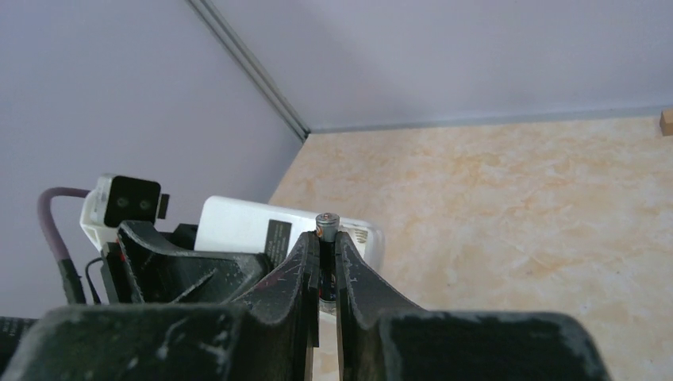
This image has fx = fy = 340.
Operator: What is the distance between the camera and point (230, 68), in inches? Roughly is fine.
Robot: I'd say 30 inches.
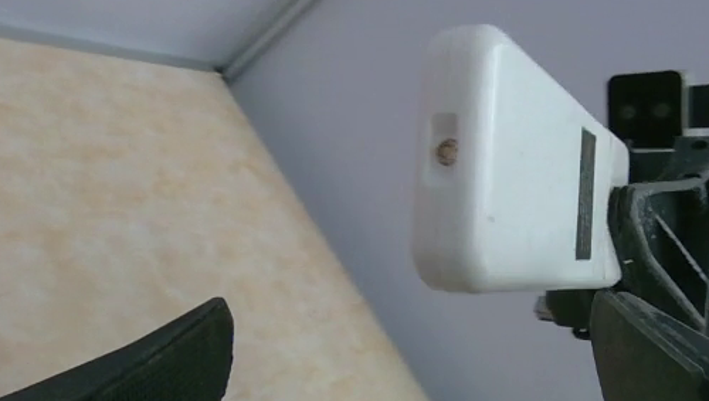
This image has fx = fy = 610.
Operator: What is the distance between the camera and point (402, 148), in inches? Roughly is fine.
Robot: I'd say 34 inches.
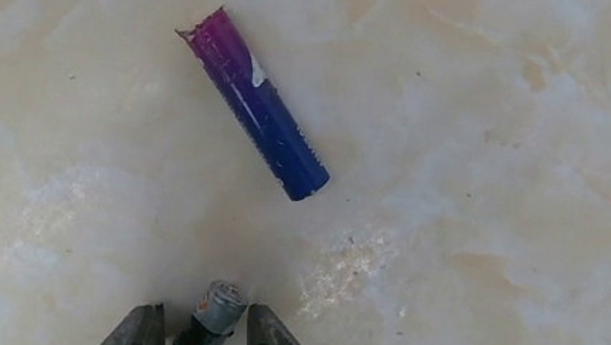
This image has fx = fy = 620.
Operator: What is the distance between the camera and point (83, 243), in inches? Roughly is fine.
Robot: I'd say 5 inches.
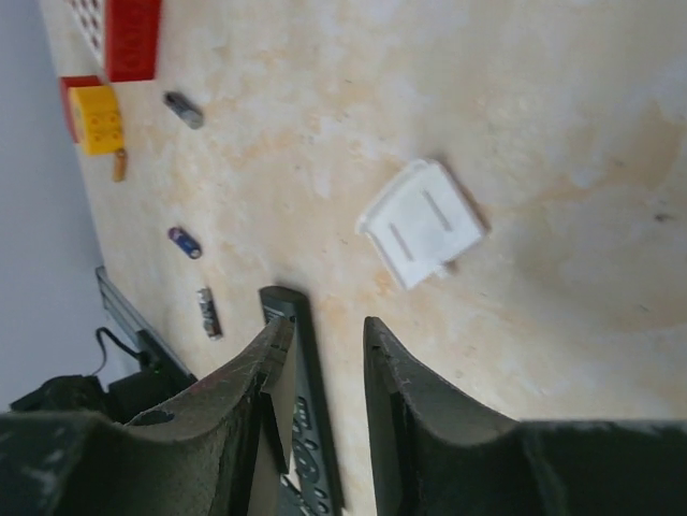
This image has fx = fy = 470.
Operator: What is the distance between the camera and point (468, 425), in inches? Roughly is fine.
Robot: I'd say 3 inches.
